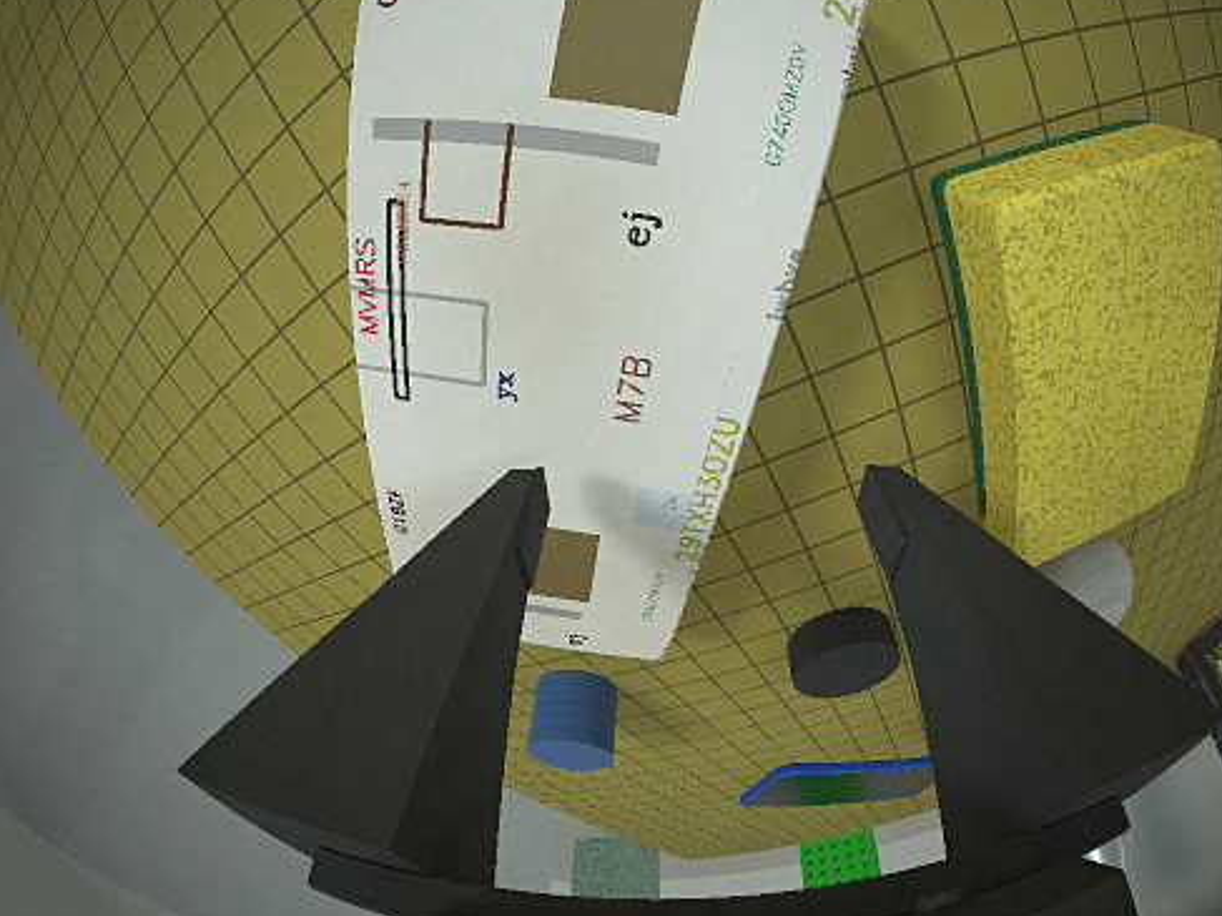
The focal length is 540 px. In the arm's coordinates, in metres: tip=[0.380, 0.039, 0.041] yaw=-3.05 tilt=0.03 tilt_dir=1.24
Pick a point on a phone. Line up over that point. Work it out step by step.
Phone: at (839, 784)
Going straight down, the gripper lands at: (705, 461)
Error right in the image ≈ 0.108 m
Error up in the image ≈ -0.287 m
Image right, in the arm's axes = (cos(yaw), sin(yaw)) = (cos(-3.05), sin(-3.05)) = (-0.996, -0.091)
Image up, in the arm's axes = (-sin(yaw), cos(yaw)) = (0.091, -0.996)
Move = error right * image right + error up * image up = 0.108 * (-0.996, -0.091) + (-0.287) * (0.091, -0.996) = (-0.134, 0.276) m
Target = tip + move = (0.380, 0.039) + (-0.134, 0.276) = (0.246, 0.315) m
Length of the move = sqrt((-0.134)^2 + 0.276^2) = 0.307 m
Already lined up (within 0.02 m)? 0.307 >= 0.02, so no
